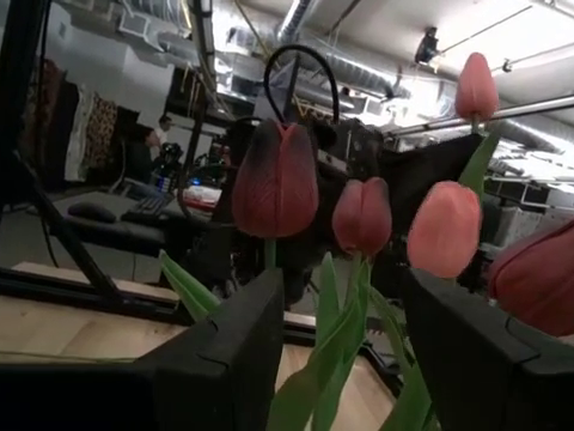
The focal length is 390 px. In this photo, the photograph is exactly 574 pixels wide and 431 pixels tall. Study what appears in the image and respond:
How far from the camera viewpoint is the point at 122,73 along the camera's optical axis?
5099mm

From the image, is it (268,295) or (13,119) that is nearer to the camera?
(268,295)

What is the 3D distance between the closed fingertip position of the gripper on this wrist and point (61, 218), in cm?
70.4

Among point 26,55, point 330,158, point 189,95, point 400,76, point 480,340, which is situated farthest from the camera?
point 189,95

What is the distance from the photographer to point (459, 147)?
263 millimetres

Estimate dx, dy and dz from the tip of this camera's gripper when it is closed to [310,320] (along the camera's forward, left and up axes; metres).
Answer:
(0.772, -0.037, -0.218)

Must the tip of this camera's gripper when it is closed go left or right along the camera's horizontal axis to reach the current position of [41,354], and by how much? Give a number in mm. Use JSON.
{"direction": "left", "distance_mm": 338}

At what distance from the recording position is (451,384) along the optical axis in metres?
0.08

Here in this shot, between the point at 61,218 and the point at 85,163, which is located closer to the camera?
the point at 61,218

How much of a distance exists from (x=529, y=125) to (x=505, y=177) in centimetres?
74.6

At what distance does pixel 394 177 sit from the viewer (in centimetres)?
28.4

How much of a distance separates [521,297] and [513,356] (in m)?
0.07

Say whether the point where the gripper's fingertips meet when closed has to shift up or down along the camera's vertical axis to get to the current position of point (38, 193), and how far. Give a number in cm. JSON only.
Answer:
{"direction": "up", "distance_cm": 5.6}

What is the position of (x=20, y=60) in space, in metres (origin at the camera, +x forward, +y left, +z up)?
(0.626, 0.411, 0.240)

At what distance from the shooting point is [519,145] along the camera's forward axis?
497.4 centimetres

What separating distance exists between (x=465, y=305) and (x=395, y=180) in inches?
8.46

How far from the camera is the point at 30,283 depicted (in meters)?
0.70

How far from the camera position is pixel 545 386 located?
0.163ft

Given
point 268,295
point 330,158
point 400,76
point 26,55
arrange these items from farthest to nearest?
1. point 400,76
2. point 26,55
3. point 330,158
4. point 268,295

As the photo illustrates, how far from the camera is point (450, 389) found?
7.7 centimetres

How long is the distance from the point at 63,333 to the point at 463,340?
652mm

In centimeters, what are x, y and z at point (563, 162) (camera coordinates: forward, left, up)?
(489.2, -365.2, 70.4)

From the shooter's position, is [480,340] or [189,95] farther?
[189,95]

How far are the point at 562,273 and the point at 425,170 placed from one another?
17.0cm

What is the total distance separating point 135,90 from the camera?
518.3cm

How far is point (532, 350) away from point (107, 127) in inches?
225.70

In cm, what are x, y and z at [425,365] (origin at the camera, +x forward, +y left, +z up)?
(9.0, -3.3, -3.6)
